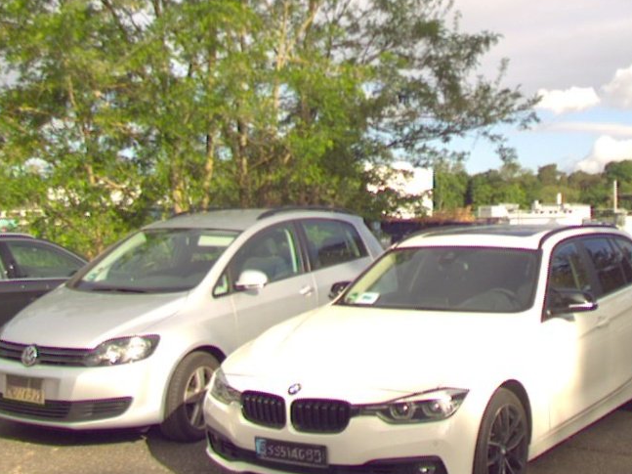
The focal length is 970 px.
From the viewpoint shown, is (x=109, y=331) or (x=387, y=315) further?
(x=109, y=331)

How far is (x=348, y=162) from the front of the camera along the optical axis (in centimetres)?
1661

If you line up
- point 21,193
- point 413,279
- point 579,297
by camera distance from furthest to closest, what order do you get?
1. point 21,193
2. point 413,279
3. point 579,297

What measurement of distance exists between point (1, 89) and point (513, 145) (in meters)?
9.21

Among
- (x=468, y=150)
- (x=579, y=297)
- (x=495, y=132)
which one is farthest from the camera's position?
(x=495, y=132)

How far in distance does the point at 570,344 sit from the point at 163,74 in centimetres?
1131

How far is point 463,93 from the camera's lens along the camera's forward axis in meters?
18.0

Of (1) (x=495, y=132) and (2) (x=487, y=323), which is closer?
(2) (x=487, y=323)

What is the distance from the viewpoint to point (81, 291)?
24.2 feet

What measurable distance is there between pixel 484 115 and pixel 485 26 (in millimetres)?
1836

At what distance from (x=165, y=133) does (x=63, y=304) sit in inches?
305

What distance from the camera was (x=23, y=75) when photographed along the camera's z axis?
1569cm

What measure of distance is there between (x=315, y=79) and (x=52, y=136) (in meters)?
4.09

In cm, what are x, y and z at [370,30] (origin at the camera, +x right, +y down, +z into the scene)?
(124, -451, 2180)

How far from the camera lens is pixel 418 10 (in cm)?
2200

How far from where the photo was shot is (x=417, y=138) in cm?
2117

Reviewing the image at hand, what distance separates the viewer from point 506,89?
58.5 ft

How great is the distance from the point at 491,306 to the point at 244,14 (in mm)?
9198

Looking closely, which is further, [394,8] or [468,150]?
[394,8]

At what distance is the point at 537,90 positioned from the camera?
66.8 ft

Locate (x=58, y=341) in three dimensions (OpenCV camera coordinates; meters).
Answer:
(-1.73, 0.68, 6.64)

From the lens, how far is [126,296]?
697 centimetres

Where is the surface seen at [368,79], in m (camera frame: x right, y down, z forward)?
(0.81, -2.32, 14.65)
